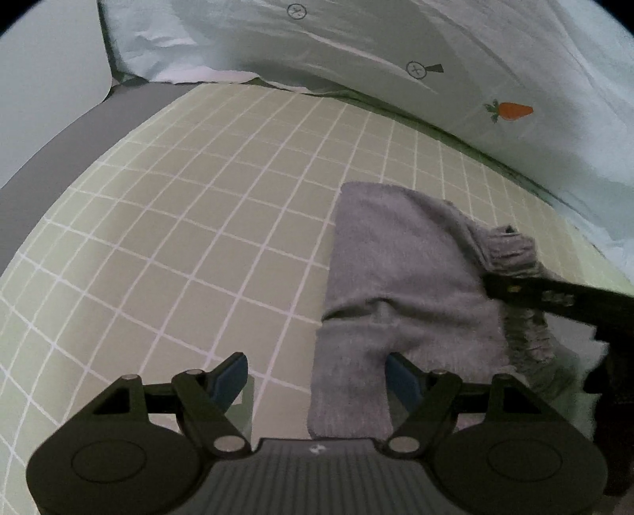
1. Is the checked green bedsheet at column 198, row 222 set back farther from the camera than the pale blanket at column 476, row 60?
Nope
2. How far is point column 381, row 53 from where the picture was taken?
Roughly 12.4 in.
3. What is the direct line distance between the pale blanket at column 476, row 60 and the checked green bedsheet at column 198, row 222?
Estimated: 15.6 in.
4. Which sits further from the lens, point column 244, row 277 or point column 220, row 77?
Looks like point column 220, row 77.
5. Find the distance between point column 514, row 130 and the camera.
Depth: 13.6 in.
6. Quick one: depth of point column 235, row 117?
Approximately 13.4 in.
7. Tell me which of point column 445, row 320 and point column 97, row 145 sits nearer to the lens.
That would be point column 445, row 320.
